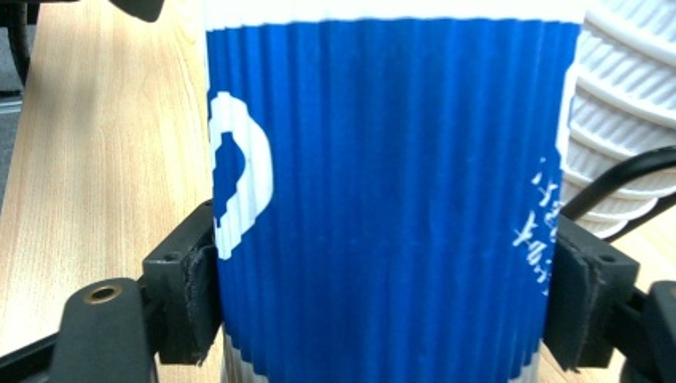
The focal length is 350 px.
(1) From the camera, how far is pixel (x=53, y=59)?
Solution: It's about 284mm away.
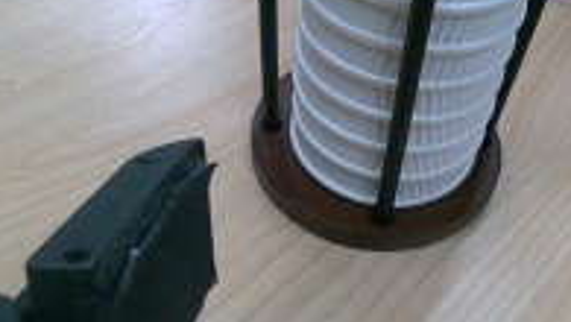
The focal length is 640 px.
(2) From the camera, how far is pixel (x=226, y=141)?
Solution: It's about 279mm away.
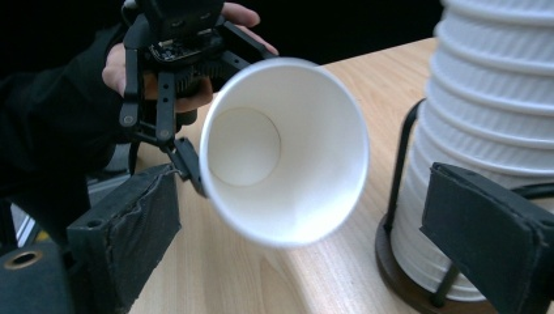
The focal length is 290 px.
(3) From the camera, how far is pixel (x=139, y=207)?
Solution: It's about 69mm away.
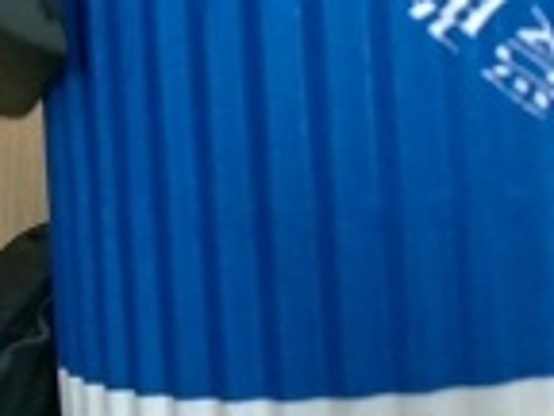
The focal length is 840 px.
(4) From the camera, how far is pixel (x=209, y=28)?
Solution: It's about 59mm away.
